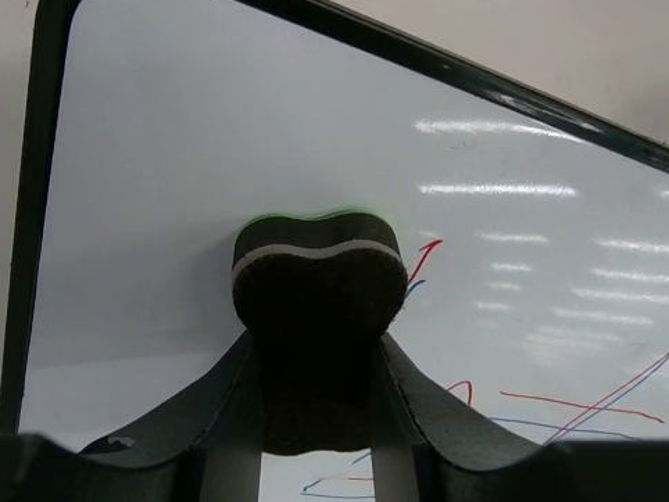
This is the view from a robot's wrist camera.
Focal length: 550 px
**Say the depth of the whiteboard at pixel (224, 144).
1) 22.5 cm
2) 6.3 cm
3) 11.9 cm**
3) 11.9 cm

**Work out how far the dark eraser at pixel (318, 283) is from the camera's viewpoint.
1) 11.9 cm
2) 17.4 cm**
1) 11.9 cm

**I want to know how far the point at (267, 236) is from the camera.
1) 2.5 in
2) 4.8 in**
2) 4.8 in

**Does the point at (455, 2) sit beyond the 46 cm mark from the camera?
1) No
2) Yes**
1) No

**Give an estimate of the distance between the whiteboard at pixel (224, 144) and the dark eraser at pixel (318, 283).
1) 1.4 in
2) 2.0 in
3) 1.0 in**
1) 1.4 in

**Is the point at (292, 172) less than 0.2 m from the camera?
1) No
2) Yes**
2) Yes

